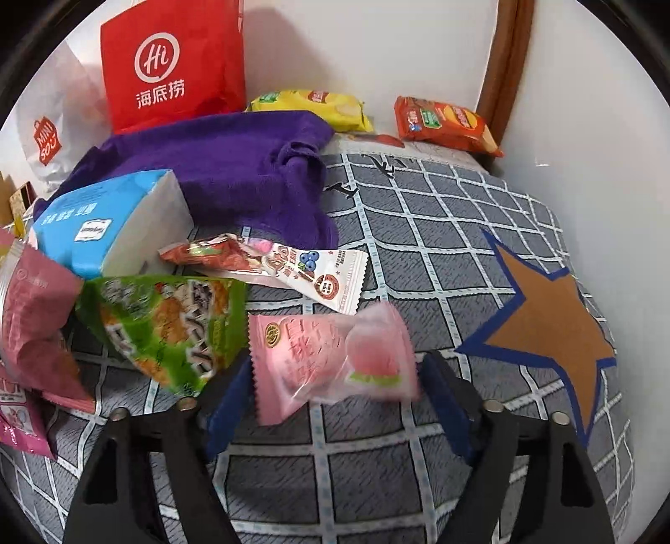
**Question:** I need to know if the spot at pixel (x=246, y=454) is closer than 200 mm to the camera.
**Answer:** Yep

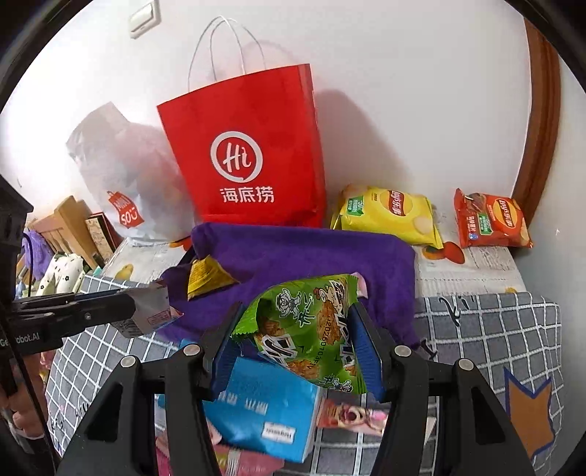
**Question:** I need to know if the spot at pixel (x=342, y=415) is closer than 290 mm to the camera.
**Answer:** Yep

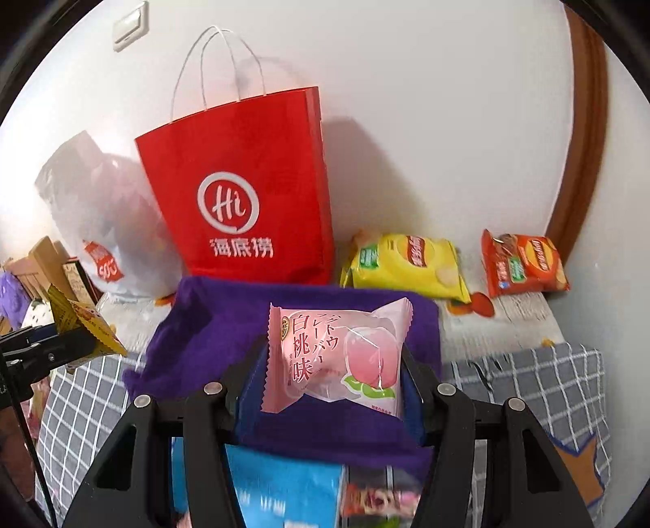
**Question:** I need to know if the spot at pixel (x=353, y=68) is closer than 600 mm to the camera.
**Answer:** Yep

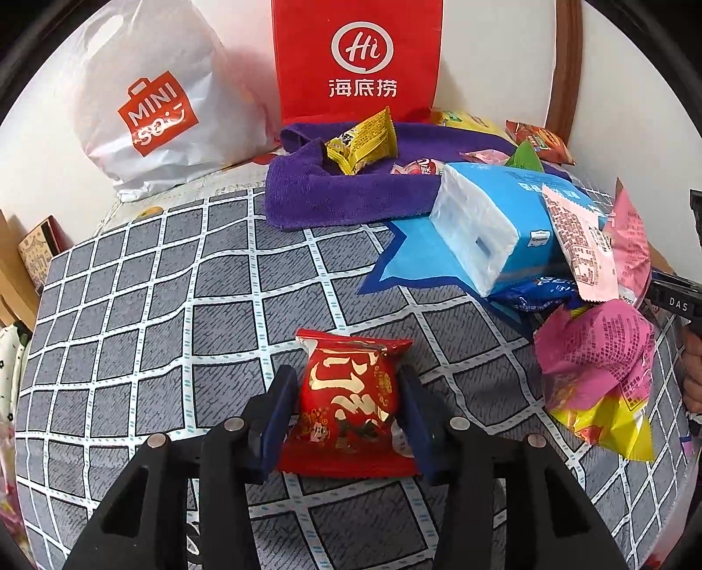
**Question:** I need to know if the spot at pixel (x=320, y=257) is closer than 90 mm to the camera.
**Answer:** Nope

